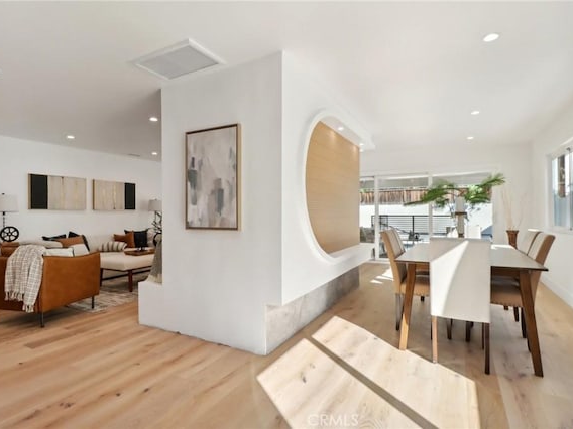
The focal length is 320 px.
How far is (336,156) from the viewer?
437cm

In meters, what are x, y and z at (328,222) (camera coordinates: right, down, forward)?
(0.52, 0.09, 4.03)

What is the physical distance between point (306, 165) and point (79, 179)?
5.07 metres

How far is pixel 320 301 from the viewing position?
12.5 feet

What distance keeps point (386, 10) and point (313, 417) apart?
8.43 ft

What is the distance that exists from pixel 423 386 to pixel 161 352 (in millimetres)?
2069

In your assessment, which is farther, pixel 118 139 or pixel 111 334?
pixel 118 139

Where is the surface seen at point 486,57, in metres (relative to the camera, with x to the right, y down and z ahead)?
(1.72, -1.35, 2.83)

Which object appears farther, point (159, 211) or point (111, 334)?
point (159, 211)

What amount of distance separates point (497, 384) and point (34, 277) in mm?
4226

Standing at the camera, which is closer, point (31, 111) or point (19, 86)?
point (19, 86)

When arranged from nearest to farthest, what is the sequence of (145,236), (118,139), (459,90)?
(459,90), (118,139), (145,236)

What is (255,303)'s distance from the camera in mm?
2773

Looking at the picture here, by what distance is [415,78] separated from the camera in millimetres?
3218

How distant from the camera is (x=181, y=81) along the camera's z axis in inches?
125

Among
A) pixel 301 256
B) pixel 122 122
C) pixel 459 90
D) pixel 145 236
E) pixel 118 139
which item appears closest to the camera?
pixel 301 256

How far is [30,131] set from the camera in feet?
16.2

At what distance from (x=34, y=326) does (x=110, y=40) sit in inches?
120

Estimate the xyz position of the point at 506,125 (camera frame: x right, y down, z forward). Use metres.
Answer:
(3.37, -1.37, 5.05)

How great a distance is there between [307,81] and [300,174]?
920 millimetres

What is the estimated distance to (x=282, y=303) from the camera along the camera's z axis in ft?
8.82

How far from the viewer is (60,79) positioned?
10.1ft

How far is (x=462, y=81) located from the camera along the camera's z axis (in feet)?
10.9
